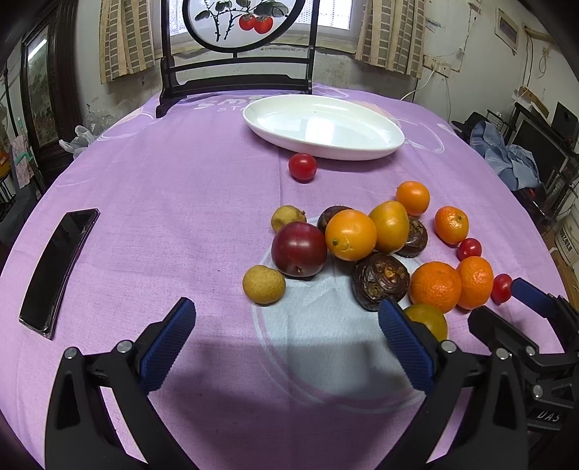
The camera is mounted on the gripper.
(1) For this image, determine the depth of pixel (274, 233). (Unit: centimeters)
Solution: ~18.8 centimeters.
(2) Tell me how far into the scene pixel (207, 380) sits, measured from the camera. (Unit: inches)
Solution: ~4.3 inches.
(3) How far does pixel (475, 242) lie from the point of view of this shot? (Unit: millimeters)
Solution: ~165 millimeters.
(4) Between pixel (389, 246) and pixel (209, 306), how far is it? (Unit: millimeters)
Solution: ~137 millimeters.
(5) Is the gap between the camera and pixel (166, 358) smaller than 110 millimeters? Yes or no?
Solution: Yes.
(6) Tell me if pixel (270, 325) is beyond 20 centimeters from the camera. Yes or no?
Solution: No.
